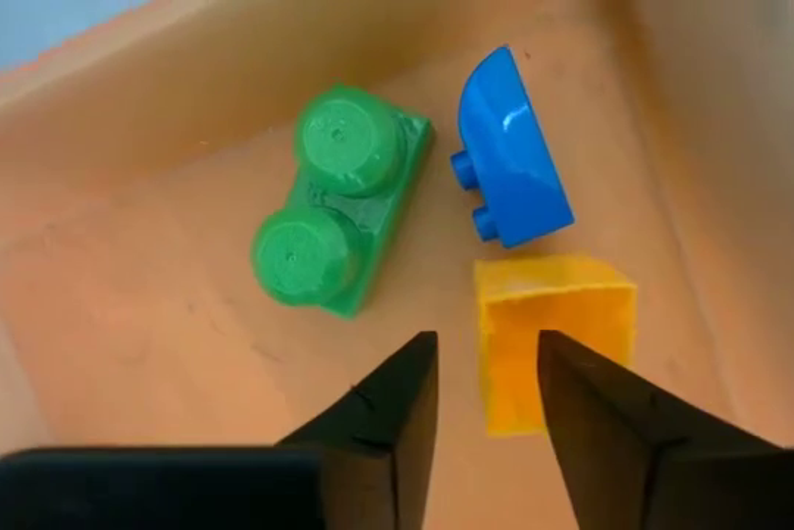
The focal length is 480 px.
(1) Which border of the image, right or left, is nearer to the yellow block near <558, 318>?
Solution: Right.
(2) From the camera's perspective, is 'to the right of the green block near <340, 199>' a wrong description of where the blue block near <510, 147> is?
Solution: No.
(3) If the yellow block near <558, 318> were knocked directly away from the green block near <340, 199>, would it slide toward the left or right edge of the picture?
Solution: Right.
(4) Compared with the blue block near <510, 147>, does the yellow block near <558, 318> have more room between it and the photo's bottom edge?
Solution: No.
